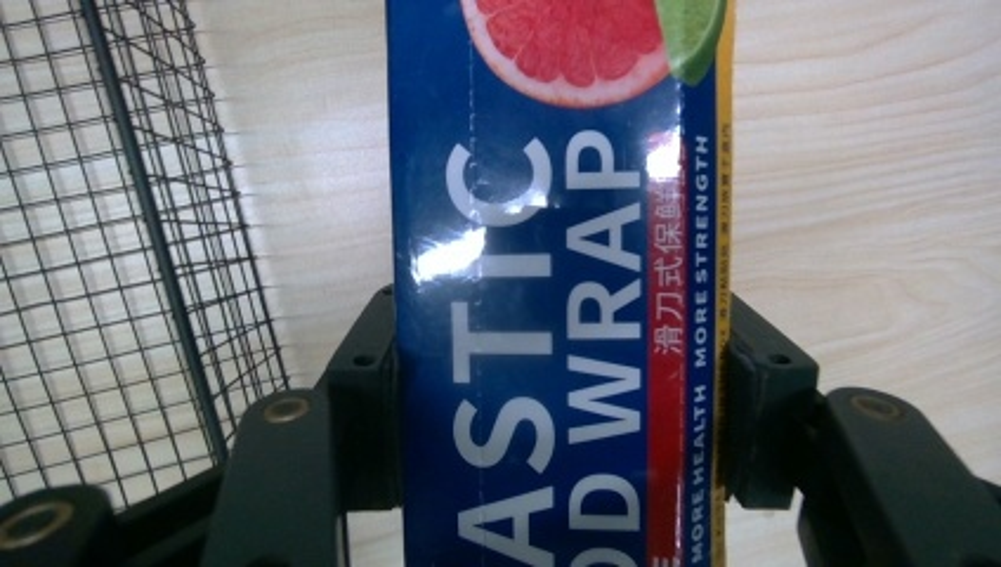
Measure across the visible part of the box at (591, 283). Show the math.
Real size ≈ 4.5 cm
Edge pixels: (395, 283), (711, 283)
Size in the image = 711 - 395 = 316 px
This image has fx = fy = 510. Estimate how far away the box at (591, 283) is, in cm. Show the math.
Depth = focal length * real size / size in the image = 510 * 4.5 / 316 = 7.3 cm
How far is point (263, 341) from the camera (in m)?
0.216
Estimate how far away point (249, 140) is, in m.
0.205
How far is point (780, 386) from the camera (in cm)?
7.0
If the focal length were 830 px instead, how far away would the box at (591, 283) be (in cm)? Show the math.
Depth = focal length * real size / size in the image = 830 * 4.5 / 316 = 11.8 cm
